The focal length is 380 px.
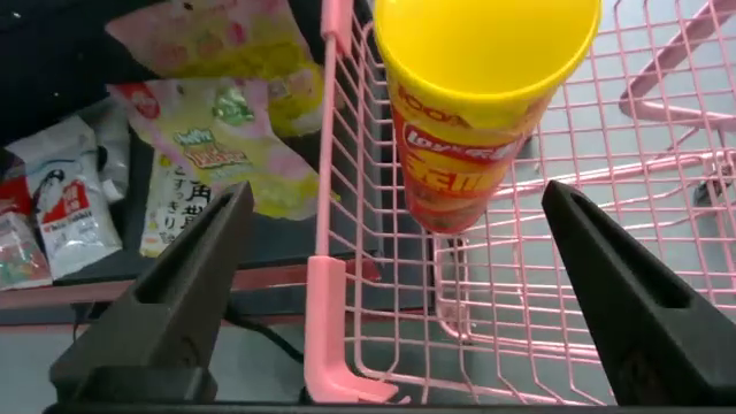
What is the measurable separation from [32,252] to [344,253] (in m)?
0.499

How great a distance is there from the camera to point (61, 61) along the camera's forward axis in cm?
52.7

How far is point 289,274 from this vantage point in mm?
468

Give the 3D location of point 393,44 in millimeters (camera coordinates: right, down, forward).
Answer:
(9, -49, 113)

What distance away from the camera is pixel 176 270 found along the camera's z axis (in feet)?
0.285

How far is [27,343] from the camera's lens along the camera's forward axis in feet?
4.160

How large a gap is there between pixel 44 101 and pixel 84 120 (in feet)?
0.349

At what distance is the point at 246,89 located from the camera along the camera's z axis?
0.290 m

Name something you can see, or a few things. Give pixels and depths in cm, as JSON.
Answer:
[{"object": "can", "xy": [476, 115], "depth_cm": 11.8}]

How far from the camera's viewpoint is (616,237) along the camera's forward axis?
0.093 metres

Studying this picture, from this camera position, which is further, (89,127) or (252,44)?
(89,127)

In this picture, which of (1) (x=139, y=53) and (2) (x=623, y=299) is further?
(1) (x=139, y=53)

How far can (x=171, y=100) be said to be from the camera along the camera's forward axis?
32.6cm

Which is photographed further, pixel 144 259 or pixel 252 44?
pixel 144 259

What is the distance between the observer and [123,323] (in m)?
0.071

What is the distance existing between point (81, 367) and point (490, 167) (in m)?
0.156

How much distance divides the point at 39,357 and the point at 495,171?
1629mm

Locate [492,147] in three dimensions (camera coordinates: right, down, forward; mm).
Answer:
(50, -23, 146)
